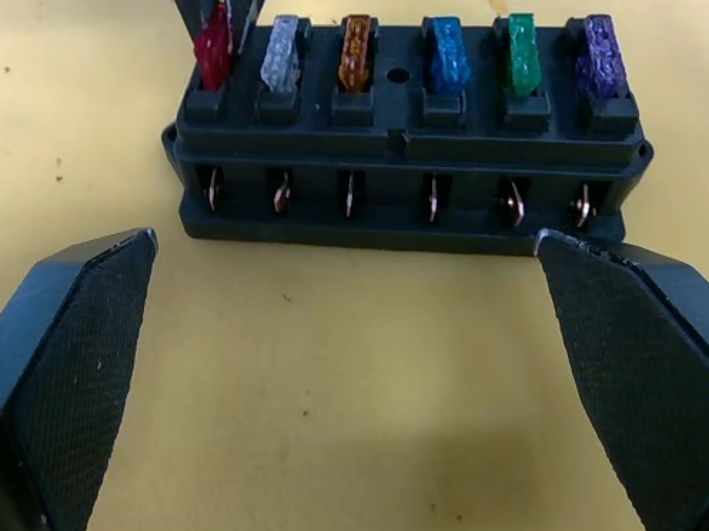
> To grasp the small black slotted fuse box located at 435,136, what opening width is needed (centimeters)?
4.9
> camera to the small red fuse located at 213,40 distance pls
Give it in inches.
4.3
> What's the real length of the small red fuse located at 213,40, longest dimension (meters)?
0.014
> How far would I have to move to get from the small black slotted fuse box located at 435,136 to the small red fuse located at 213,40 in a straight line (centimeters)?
4.7
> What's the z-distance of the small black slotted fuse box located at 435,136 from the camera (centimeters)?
10.6
